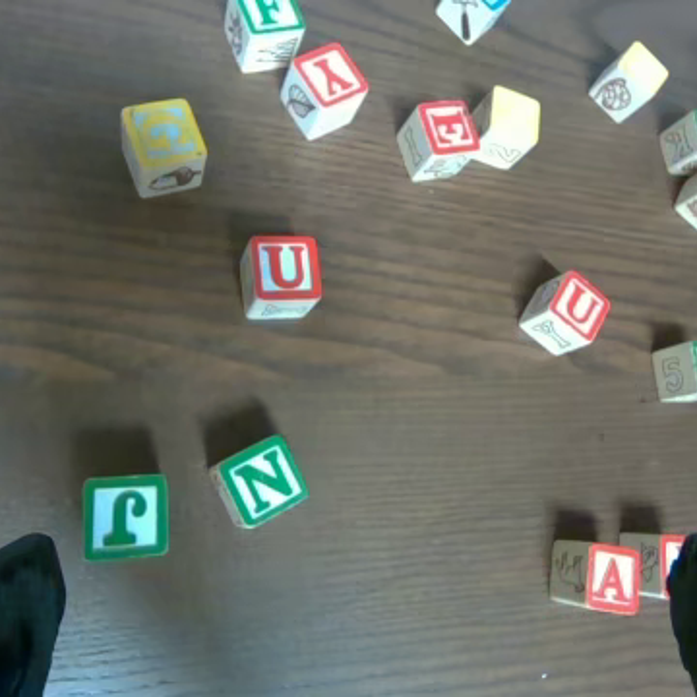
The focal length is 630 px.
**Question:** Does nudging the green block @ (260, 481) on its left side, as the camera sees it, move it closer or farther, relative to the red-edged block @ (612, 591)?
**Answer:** closer

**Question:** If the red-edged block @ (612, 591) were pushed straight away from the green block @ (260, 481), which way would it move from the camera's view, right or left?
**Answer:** right

